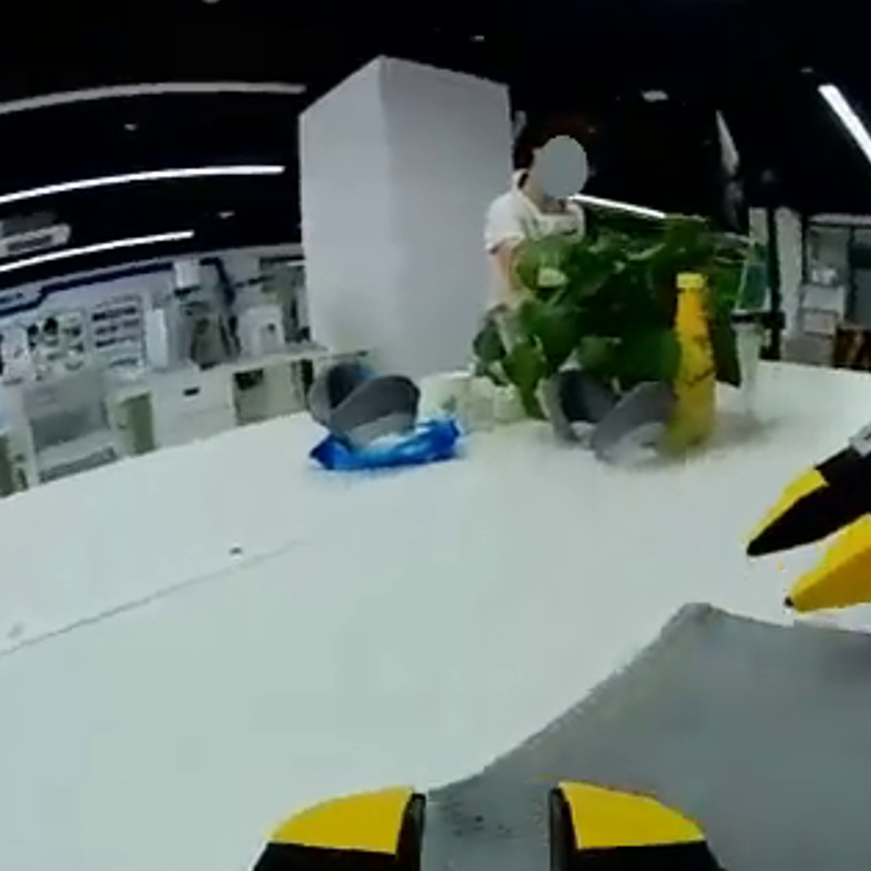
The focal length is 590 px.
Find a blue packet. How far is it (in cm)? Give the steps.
Position in the image: (432, 443)
Edges: (317, 459), (456, 437)
Apparent size = sqrt((456 - 317)**2 + (459 - 437)**2) = 141 px
Actual size ~ 16.9 cm
Depth = focal length * actual size / apparent size = 590 * 16.9 / 141 = 70.7 cm
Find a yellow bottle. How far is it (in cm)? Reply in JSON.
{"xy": [698, 377], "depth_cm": 66.3}
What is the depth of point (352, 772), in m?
0.223
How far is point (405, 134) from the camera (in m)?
2.913
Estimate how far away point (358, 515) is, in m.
0.519
